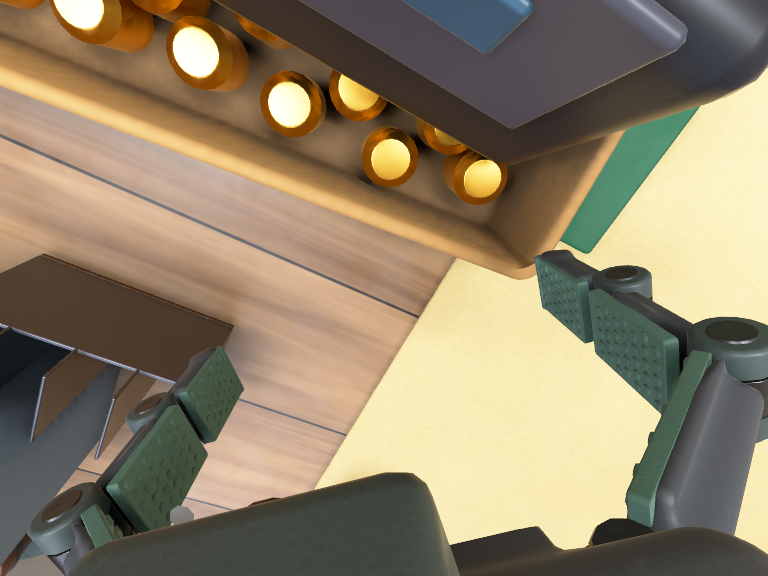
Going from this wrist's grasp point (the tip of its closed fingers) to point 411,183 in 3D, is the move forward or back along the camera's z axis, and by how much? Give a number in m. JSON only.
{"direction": "forward", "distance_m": 0.088}

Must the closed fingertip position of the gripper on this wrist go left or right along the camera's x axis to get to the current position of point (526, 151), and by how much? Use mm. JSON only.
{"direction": "right", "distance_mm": 63}

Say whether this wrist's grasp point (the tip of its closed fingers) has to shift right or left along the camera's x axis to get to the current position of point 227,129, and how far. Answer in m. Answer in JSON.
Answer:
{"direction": "left", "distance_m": 0.086}

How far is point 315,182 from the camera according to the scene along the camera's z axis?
0.614ft

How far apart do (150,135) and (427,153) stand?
0.15 metres

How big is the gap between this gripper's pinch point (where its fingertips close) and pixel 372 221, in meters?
0.05

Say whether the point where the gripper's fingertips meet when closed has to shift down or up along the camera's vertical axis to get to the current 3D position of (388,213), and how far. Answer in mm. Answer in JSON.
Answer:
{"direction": "up", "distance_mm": 52}

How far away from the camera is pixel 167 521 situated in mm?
117

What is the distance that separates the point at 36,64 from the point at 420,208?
196 millimetres

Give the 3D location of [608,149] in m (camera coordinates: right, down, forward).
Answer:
(0.101, -0.063, 0.178)

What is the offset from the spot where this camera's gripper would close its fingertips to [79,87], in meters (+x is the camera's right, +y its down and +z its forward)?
(-0.132, -0.104, 0.000)

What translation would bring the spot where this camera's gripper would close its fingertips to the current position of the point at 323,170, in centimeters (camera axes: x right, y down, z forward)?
(-3.3, -8.3, 5.2)

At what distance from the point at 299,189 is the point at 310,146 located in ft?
0.27

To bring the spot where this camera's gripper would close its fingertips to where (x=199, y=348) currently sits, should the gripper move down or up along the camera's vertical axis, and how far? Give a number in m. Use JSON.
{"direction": "down", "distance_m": 0.026}

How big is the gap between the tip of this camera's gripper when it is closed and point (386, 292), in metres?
0.14

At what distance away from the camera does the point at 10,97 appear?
0.24 meters

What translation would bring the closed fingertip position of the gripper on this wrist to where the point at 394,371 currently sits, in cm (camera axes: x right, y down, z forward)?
(1.0, 5.5, 16.6)

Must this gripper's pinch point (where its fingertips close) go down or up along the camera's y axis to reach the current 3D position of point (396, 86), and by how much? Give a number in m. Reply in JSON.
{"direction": "up", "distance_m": 0.102}

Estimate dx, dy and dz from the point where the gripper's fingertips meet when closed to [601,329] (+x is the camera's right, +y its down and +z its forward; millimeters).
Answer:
(69, -3, -49)

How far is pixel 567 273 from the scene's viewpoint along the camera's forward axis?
13.9 cm
